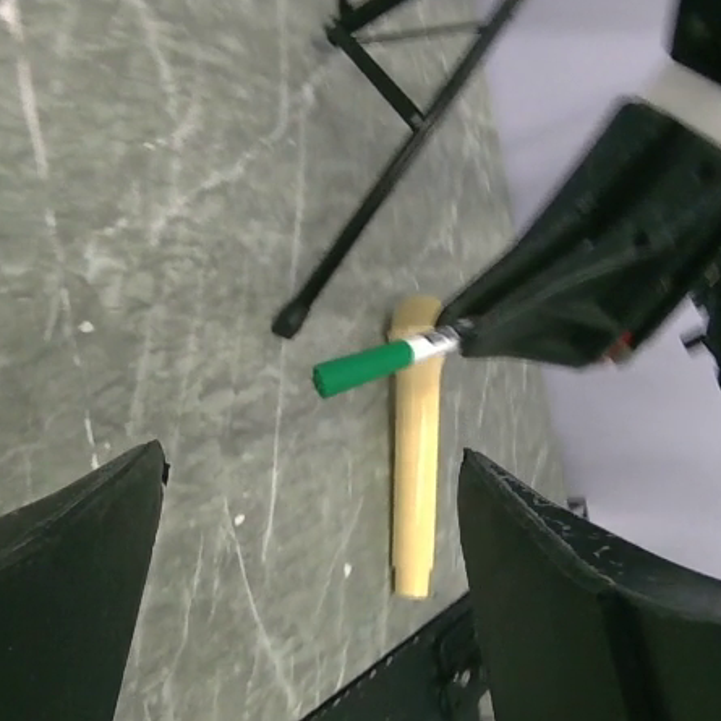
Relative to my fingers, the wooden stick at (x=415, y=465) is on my right.
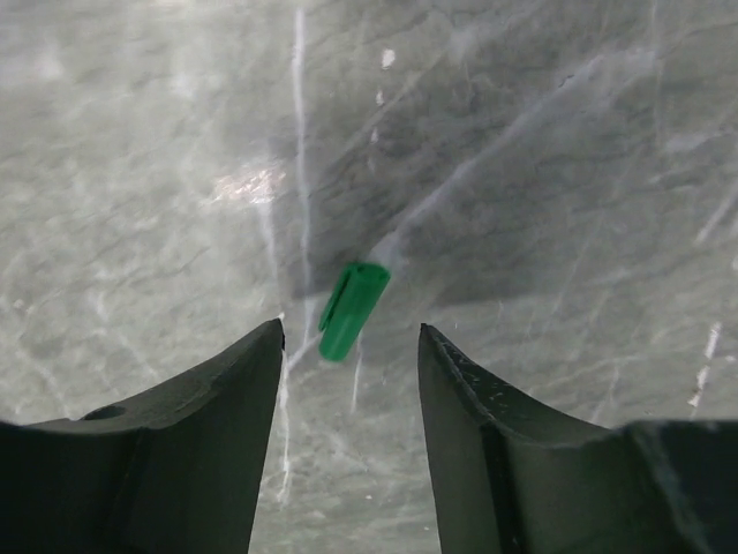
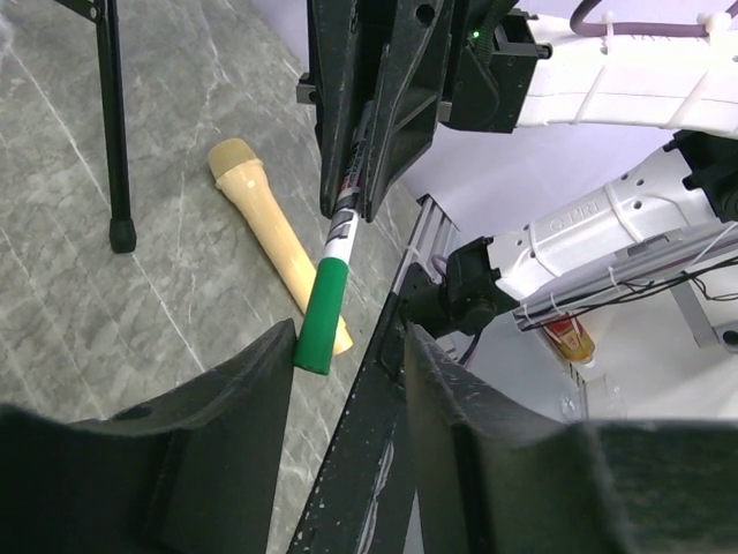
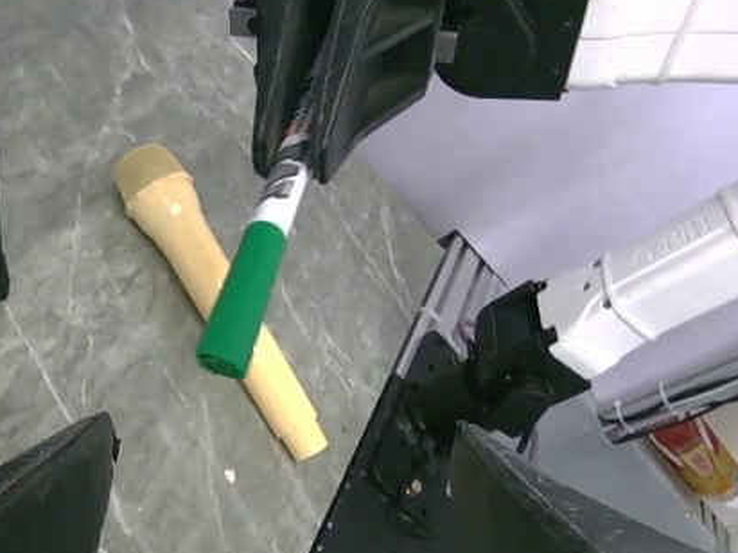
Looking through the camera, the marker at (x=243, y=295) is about 6 in away.
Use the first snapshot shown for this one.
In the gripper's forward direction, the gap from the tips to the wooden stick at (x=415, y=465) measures 7 in.
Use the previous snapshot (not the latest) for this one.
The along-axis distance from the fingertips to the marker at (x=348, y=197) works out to 2 in.
